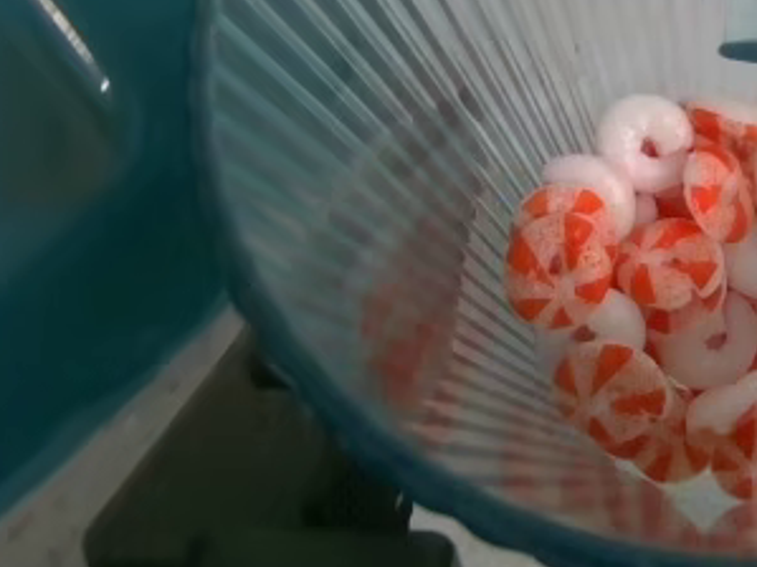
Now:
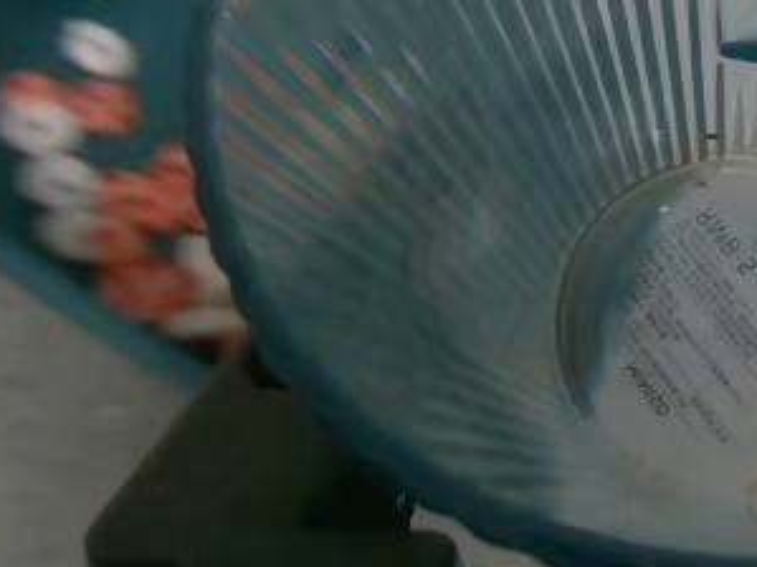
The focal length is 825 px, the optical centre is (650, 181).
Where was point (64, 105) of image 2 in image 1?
out of view
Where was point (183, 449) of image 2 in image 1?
on the gripper
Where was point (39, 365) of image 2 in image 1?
out of view
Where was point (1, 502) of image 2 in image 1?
out of view
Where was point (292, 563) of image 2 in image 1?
on the gripper
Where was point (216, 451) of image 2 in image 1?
on the gripper
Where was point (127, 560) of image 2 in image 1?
on the gripper
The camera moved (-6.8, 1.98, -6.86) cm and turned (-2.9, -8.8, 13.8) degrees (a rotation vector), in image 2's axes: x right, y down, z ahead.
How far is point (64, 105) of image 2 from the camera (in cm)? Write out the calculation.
Match in image 1: out of view, so can't triangulate
Depth by eye ≈ 24.3 cm
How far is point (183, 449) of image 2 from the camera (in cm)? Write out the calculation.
Match in image 1: it moves with the camera, so can't triangulate
Depth by eye ≈ 7.1 cm
